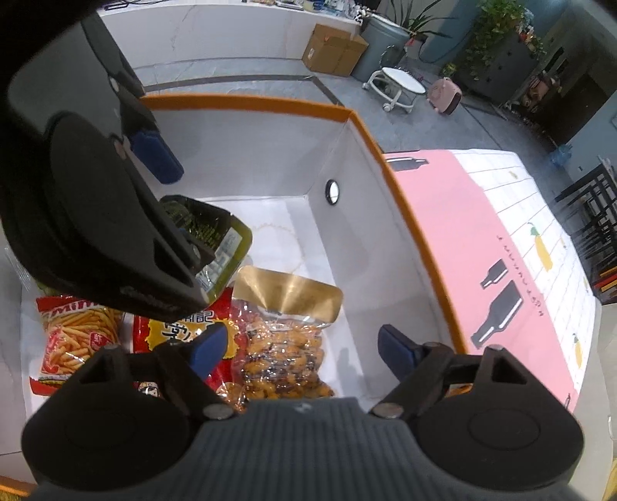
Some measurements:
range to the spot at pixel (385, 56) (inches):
48
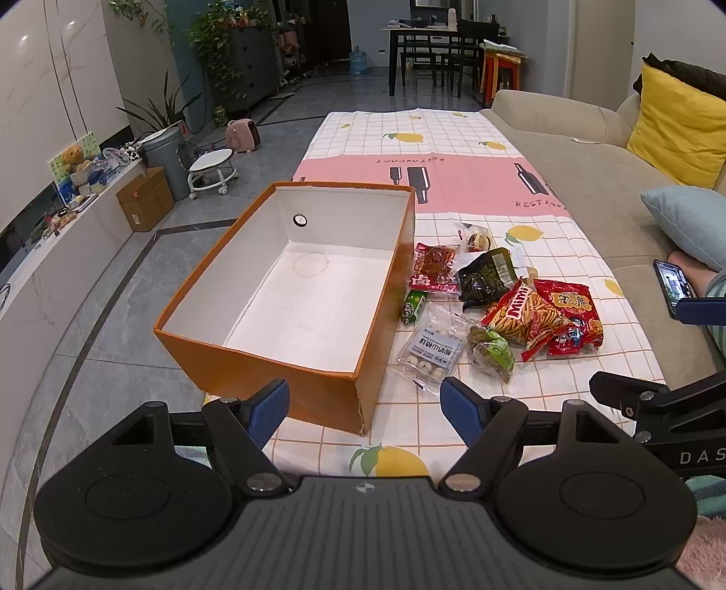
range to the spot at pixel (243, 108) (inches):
106
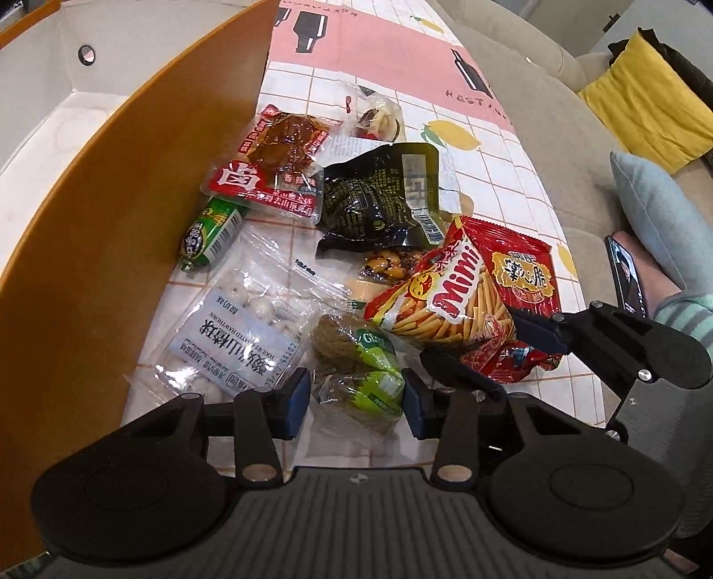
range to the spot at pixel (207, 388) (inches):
6
